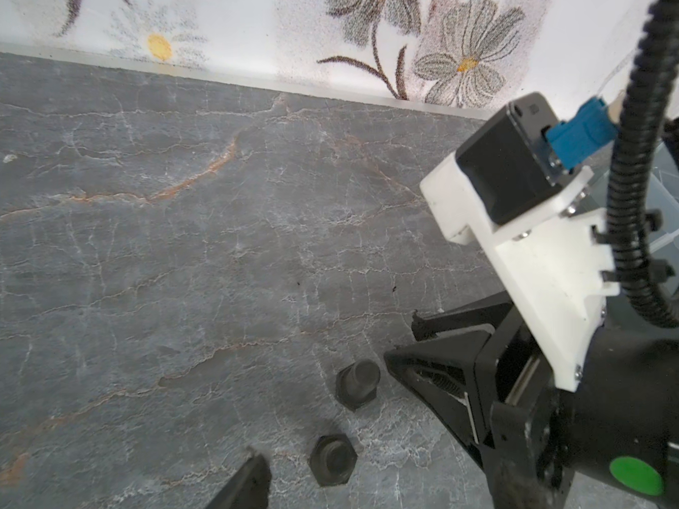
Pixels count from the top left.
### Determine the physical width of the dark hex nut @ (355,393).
31 millimetres

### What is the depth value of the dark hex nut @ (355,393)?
196 millimetres

